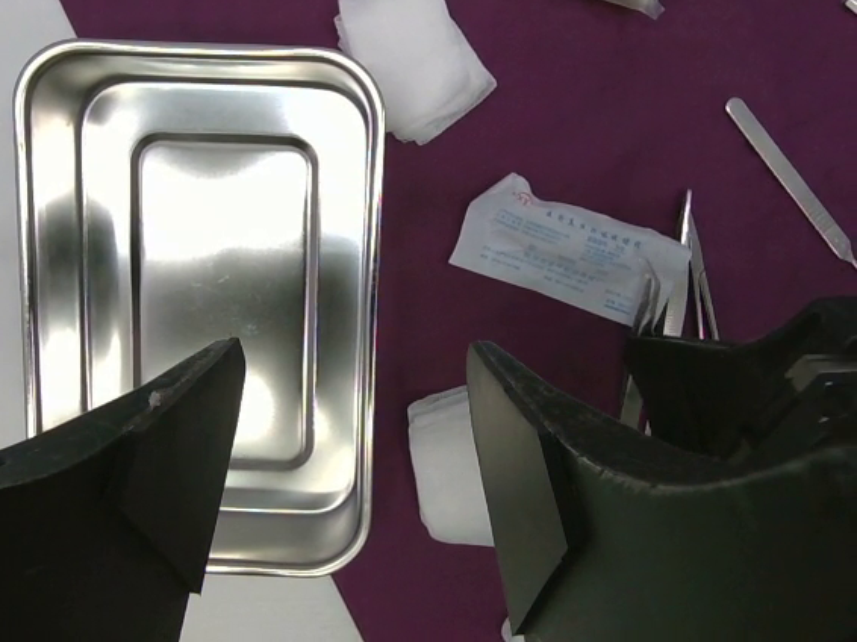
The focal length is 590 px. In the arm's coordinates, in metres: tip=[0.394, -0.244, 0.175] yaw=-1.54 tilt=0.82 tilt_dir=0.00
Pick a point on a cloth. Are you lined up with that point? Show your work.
Cloth: pixel (454, 517)
Spot straight below the gripper: (357, 298)
Gap right in the image ≈ 0.049 m
Gap up in the image ≈ -0.115 m
Image right, in the arm's axes = (cos(yaw), sin(yaw)) = (cos(-1.54), sin(-1.54)) = (0.031, -1.000)
Image up, in the arm's axes = (-sin(yaw), cos(yaw)) = (1.000, 0.031)
Move = gap right × image right + gap up × image up = 0.049 × (0.031, -1.000) + (-0.115) × (1.000, 0.031) = (-0.113, -0.053) m
Goal = tip + move = (0.394, -0.244) + (-0.113, -0.053) = (0.281, -0.297) m
Distance to move = √((-0.113)² + (-0.053)²) = 0.125 m
Lined up (within 0.02 m)? 0.125 ≥ 0.02, so no
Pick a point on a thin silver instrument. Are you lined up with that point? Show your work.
Thin silver instrument: pixel (747, 123)
Spot straight below the gripper: (357, 298)
Gap right in the image ≈ 0.196 m
Gap up in the image ≈ 0.086 m
Image right, in the arm's axes = (cos(yaw), sin(yaw)) = (cos(-1.54), sin(-1.54)) = (0.031, -1.000)
Image up, in the arm's axes = (-sin(yaw), cos(yaw)) = (1.000, 0.031)
Move = gap right × image right + gap up × image up = 0.196 × (0.031, -1.000) + 0.086 × (1.000, 0.031) = (0.092, -0.193) m
Goal = tip + move = (0.394, -0.244) + (0.092, -0.193) = (0.486, -0.437) m
Distance to move = √(0.092² + (-0.193)²) = 0.214 m
Lined up (within 0.02 m)? 0.214 ≥ 0.02, so no
